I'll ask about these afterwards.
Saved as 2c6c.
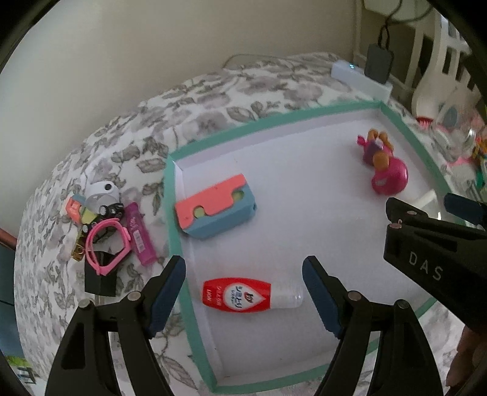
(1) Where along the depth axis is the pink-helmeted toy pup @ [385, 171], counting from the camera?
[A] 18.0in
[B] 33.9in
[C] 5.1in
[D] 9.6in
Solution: [C]
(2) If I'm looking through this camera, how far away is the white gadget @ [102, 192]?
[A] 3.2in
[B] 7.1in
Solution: [B]
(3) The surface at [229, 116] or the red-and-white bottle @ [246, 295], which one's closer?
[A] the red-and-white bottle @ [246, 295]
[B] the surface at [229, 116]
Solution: [A]
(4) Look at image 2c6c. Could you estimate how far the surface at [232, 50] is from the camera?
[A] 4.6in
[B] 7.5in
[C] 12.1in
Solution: [C]
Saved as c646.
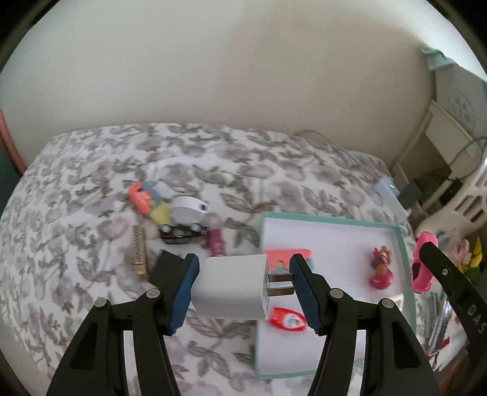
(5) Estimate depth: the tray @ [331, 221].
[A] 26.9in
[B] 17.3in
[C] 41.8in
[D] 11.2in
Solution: [D]
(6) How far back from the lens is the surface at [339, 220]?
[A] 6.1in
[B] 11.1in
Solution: [B]
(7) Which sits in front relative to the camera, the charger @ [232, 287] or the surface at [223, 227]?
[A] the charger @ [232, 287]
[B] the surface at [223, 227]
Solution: [A]
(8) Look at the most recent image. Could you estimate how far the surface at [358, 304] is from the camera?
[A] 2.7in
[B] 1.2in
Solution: [A]
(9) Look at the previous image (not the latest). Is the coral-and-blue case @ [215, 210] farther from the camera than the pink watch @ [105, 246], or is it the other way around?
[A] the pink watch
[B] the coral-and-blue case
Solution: [A]
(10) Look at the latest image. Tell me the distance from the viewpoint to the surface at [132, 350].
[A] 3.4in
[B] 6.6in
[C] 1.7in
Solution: [B]
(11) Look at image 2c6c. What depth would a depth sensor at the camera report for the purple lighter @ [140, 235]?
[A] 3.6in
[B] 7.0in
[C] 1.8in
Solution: [B]
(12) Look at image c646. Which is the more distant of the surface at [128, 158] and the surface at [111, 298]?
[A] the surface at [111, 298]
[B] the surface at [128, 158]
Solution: [B]
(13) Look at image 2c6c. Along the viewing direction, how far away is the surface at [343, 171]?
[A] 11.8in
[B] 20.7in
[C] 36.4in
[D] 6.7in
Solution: [D]
